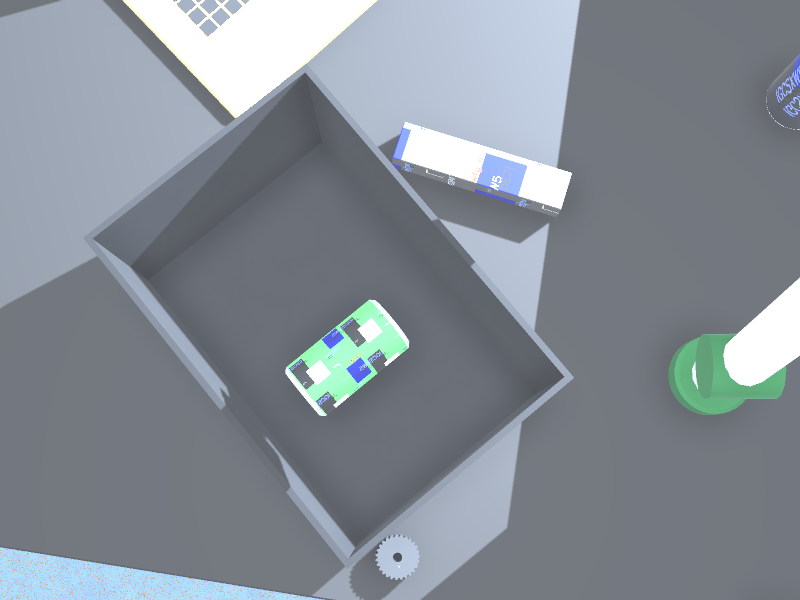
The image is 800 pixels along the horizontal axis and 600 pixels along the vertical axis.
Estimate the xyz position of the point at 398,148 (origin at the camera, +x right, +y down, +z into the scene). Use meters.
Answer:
(-0.002, -0.166, 1.192)

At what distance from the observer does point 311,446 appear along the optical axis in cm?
117.5

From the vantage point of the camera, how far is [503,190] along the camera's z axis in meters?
1.184

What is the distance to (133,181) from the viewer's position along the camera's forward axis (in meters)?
1.224

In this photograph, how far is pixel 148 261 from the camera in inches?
45.39

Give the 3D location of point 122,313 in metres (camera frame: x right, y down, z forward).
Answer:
(-0.306, 0.015, 1.201)

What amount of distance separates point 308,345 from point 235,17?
1.262 ft

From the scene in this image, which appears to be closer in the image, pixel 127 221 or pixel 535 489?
pixel 127 221

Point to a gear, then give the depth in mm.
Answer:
(397,565), 1137 mm

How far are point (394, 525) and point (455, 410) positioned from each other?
252 mm

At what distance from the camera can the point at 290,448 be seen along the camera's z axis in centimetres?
117.5

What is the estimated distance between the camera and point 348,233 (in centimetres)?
121.2

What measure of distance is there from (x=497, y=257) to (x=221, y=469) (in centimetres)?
38.0

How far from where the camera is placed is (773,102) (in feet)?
3.974

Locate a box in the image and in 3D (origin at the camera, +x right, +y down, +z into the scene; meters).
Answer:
(481, 169), at (0.089, -0.142, 1.188)

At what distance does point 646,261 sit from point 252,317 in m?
0.440

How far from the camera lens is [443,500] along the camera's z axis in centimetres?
116.9

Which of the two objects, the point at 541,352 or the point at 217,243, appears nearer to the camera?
the point at 541,352
